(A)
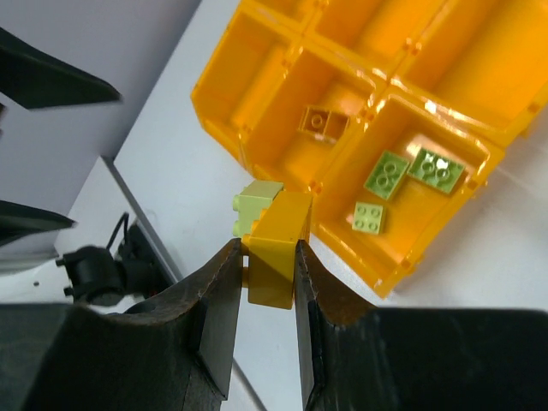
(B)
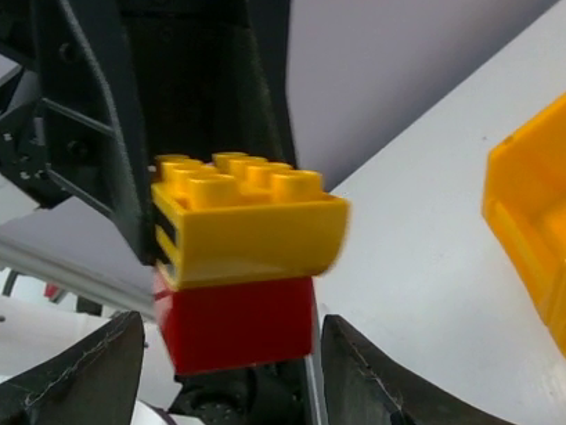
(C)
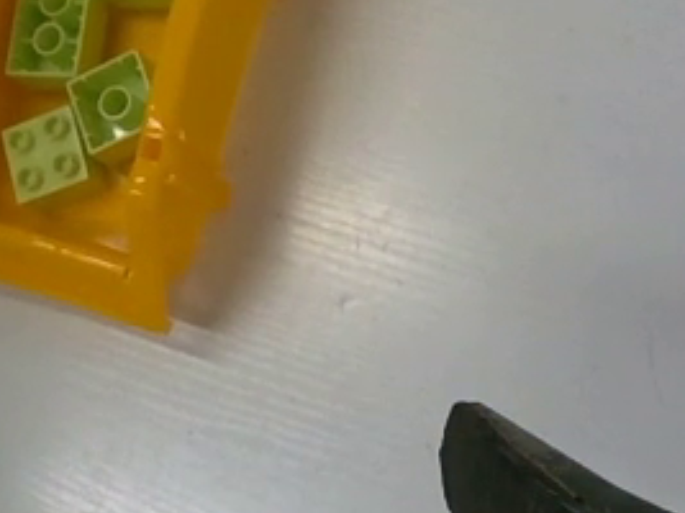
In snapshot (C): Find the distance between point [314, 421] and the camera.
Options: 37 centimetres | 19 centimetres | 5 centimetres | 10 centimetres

37 centimetres

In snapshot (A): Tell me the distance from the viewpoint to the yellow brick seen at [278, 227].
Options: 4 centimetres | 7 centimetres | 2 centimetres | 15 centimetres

15 centimetres

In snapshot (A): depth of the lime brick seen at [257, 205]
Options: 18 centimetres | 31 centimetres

18 centimetres

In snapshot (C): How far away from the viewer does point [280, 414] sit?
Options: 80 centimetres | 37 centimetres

37 centimetres

